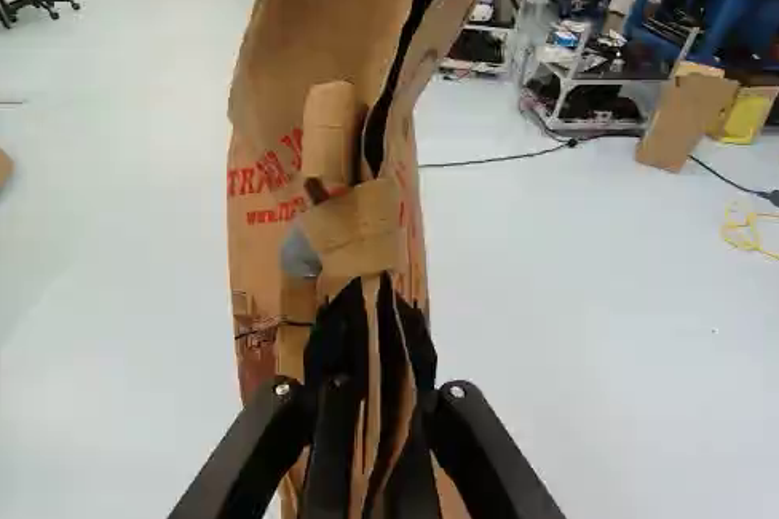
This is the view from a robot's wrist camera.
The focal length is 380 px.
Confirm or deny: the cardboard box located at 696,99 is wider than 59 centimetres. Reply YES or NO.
NO.
